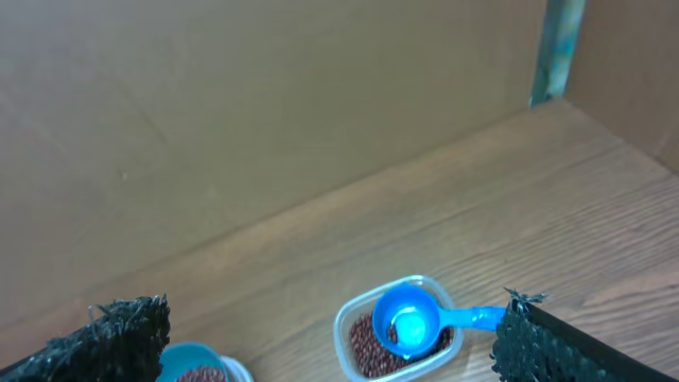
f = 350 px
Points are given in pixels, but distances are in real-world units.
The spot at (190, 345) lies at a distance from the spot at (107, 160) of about 32 centimeters.
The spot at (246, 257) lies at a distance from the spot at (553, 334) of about 66 centimeters.
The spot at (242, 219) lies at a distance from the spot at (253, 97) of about 28 centimeters.
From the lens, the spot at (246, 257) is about 68 centimeters away.
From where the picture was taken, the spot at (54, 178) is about 56 centimeters away.
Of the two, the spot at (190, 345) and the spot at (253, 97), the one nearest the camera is the spot at (190, 345).
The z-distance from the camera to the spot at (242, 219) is 72 centimeters.
